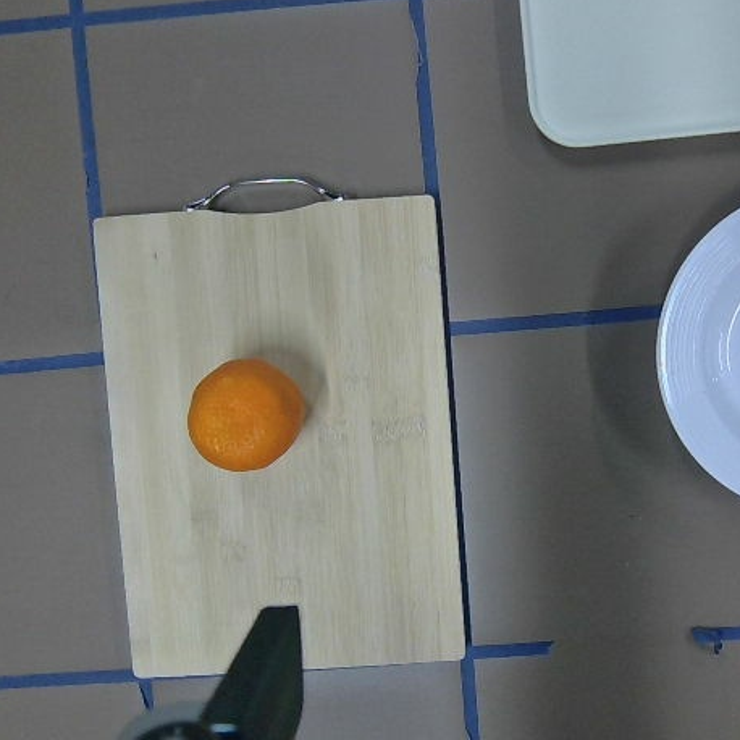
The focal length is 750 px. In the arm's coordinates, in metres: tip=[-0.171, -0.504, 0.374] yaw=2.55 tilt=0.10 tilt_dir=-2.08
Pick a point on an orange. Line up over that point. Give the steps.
Orange: pixel (246, 412)
Where the gripper would land: (491, 427)
Error right in the image ~ -0.153 m
Error up in the image ~ 0.020 m
Image right, in the arm's axes = (cos(yaw), sin(yaw)) = (cos(2.55), sin(2.55)) = (-0.830, 0.558)
Image up, in the arm's axes = (-sin(yaw), cos(yaw)) = (-0.558, -0.830)
Move = error right * image right + error up * image up = -0.153 * (-0.830, 0.558) + 0.020 * (-0.558, -0.830) = (0.116, -0.102) m
Goal = tip + move = (-0.171, -0.504) + (0.116, -0.102) = (-0.055, -0.606) m
Distance to move = sqrt(0.116**2 + (-0.102)**2) = 0.154 m
Lined up before moving (within 0.02 m)? 0.154 >= 0.02, so no
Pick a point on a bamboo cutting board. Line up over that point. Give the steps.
Bamboo cutting board: pixel (340, 530)
Where the gripper would land: (491, 427)
Error right in the image ~ -0.110 m
Error up in the image ~ -0.073 m
Image right, in the arm's axes = (cos(yaw), sin(yaw)) = (cos(2.55), sin(2.55)) = (-0.830, 0.558)
Image up, in the arm's axes = (-sin(yaw), cos(yaw)) = (-0.558, -0.830)
Move = error right * image right + error up * image up = -0.110 * (-0.830, 0.558) + (-0.073) * (-0.558, -0.830) = (0.132, -0.001) m
Goal = tip + move = (-0.171, -0.504) + (0.132, -0.001) = (-0.039, -0.505) m
Distance to move = sqrt(0.132**2 + (-0.001)**2) = 0.132 m
Lined up before moving (within 0.02 m)? 0.132 >= 0.02, so no
